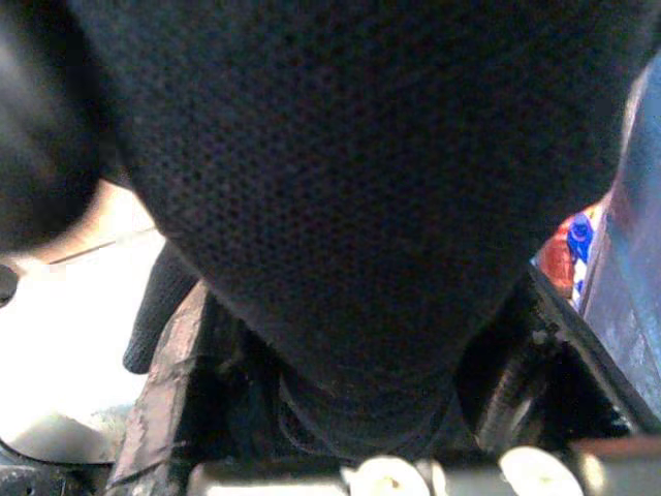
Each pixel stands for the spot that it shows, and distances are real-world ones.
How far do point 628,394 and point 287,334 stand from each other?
4.7 centimetres

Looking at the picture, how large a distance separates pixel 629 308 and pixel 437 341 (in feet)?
0.97

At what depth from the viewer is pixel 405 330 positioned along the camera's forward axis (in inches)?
2.20

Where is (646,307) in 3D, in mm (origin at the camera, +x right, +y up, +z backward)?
(198, -40, -261)

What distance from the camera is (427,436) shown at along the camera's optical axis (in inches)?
3.08

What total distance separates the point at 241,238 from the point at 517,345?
4.3 cm

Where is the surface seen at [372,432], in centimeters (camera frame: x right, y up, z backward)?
(0.7, -3.4, -7.4)

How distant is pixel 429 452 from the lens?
80mm

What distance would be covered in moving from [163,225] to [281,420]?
0.133 ft

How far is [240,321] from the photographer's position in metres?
0.06

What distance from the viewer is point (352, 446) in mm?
76

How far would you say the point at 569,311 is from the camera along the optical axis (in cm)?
6.3

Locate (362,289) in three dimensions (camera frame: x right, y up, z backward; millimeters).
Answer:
(4, -6, -54)

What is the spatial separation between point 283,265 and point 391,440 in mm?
44

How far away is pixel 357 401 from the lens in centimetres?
6.9

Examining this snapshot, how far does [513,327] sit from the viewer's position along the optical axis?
0.06 meters

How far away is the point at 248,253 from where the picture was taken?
53 millimetres

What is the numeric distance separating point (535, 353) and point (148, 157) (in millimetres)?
60
